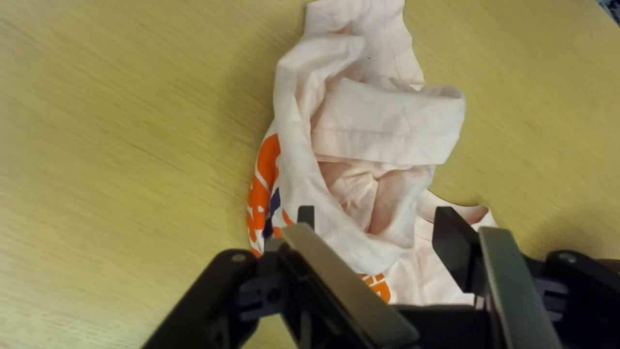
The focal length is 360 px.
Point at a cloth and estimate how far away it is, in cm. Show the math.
Location: (362, 134)
Endpoints: (258, 156), (452, 149)
Size in pixels = √((452 - 258)² + (156 - 149)²) = 194 px
Physical size ≈ 14.8 cm
Distance from the camera = focal length × physical size / size in pixels = 360 × 14.8 / 194 = 27.5 cm
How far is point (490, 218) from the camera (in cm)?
36.2
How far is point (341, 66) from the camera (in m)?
0.260
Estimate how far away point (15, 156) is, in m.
0.243
